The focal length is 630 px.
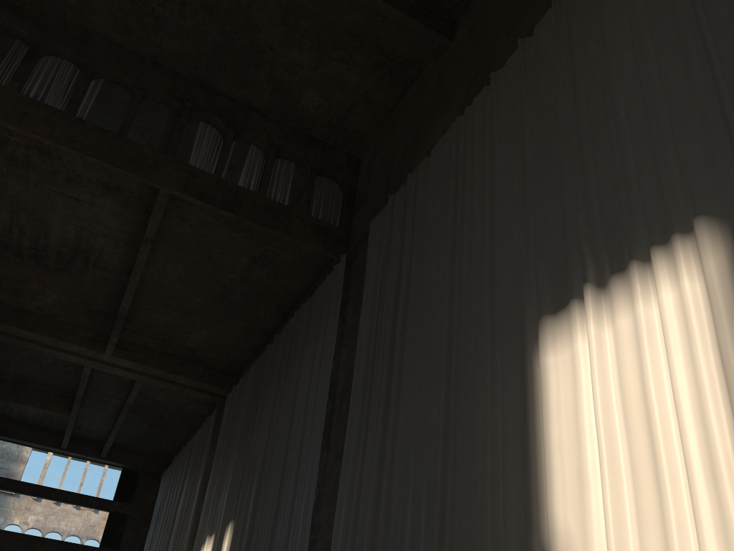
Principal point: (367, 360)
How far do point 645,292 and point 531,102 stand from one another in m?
3.42

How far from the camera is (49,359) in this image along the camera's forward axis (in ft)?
60.9

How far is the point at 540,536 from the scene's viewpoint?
195 inches

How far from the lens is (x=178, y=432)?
74.7ft

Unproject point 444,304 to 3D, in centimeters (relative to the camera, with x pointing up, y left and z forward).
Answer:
(67, -92, 747)

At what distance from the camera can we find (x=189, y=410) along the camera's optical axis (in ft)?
68.5

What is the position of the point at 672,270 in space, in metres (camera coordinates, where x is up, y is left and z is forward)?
(0.65, -2.22, 4.57)

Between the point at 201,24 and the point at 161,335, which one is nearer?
the point at 201,24

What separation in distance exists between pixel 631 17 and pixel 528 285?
266 cm

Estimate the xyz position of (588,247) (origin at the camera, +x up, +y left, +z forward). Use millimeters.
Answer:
(972, -1912, 5428)

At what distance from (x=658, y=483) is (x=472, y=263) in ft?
12.5

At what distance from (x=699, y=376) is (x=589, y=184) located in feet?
8.07

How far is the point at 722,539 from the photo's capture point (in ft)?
11.9

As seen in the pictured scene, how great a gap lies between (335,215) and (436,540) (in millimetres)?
8494

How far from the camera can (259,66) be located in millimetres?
11851

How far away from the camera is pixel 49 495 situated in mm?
23304

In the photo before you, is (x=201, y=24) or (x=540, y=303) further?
(x=201, y=24)

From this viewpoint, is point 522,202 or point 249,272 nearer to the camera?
point 522,202

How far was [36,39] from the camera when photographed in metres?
10.9

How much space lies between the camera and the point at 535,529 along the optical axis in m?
4.98

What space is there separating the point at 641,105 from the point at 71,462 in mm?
51959

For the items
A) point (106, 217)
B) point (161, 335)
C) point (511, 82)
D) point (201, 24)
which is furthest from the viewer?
point (161, 335)

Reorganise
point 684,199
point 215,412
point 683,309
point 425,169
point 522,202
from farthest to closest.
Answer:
point 215,412 → point 425,169 → point 522,202 → point 684,199 → point 683,309
